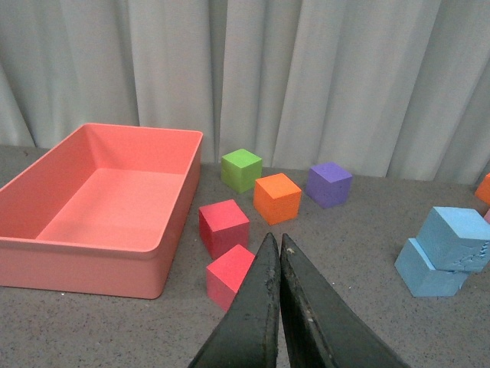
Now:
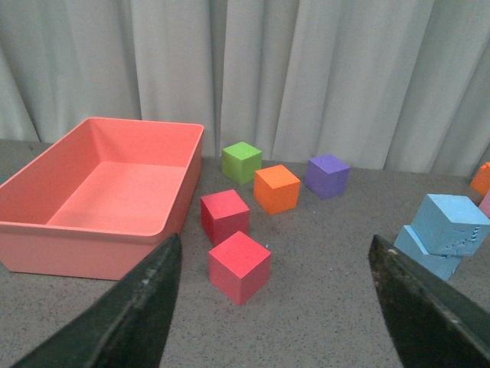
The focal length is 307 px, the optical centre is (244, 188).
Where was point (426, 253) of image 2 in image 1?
[433, 268]
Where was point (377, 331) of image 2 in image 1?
hidden
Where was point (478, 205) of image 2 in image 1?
[484, 215]
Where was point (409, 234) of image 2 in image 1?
[414, 247]
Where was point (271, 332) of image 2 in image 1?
hidden
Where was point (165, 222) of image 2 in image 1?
[162, 235]
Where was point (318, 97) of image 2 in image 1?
[320, 104]
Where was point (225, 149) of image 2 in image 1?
[224, 157]
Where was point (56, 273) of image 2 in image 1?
[48, 287]
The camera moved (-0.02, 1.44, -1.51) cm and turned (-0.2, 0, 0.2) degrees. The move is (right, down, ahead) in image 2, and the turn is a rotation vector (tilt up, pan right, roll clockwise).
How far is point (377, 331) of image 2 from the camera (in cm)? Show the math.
Same point in image 1: hidden, so can't triangulate
Depth by eye: about 37.6 cm
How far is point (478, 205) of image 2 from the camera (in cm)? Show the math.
Same point in image 1: (484, 215)
Lens distortion: small
With the camera's turn undone = (484, 215) rotated by (0.2, 0, -0.2) degrees = (484, 213)
Disparity in y = 213 - 205 = 8 px, too small to triangulate
Depth by eye: about 62.4 cm
